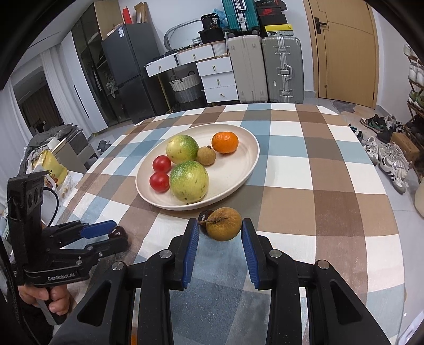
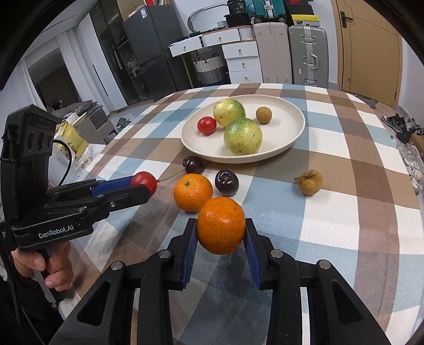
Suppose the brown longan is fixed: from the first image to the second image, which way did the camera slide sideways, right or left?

left

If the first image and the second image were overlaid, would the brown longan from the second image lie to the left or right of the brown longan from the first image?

right

